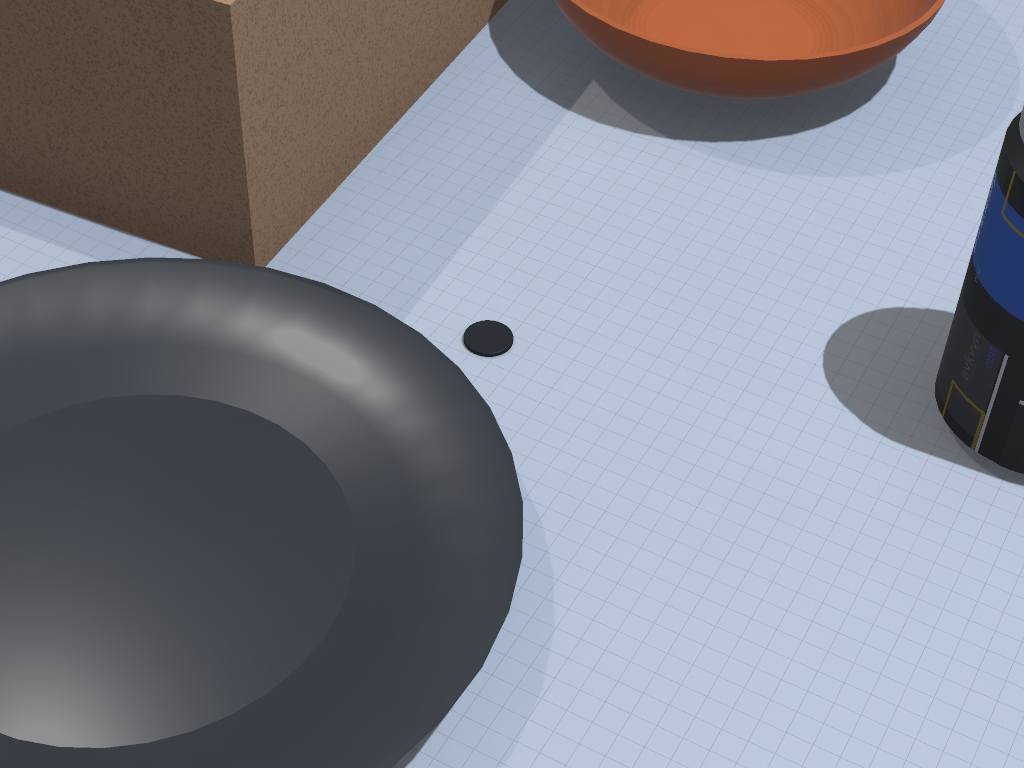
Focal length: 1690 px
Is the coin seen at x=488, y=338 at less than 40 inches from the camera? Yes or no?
yes

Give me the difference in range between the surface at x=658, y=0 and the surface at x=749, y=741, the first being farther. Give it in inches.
The difference in camera distance, the surface at x=658, y=0 minus the surface at x=749, y=741, is 11.5 inches.

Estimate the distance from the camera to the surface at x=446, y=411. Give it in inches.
The distance from the camera to the surface at x=446, y=411 is 22.7 inches.

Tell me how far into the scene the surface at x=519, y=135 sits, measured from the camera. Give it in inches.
In this image, the depth of the surface at x=519, y=135 is roughly 28.5 inches.

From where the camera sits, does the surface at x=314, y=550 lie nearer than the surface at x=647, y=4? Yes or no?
yes

